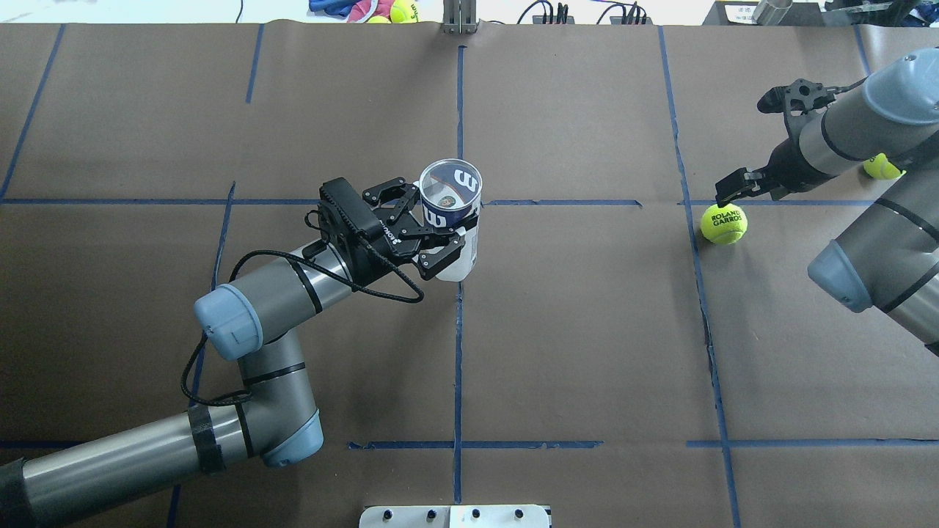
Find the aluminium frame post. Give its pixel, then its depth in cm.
(460, 16), 99.2 cm
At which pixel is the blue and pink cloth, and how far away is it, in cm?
(356, 9), 117.1 cm
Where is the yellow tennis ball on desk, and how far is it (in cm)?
(400, 11), 111.4 cm
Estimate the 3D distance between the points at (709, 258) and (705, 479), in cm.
34.8
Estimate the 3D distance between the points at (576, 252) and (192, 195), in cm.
67.4
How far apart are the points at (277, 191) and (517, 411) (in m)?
0.551
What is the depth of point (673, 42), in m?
1.025
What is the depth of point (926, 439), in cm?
76.5
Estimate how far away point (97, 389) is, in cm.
77.9
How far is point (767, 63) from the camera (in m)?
1.016
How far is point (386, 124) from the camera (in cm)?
95.2
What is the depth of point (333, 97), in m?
0.974
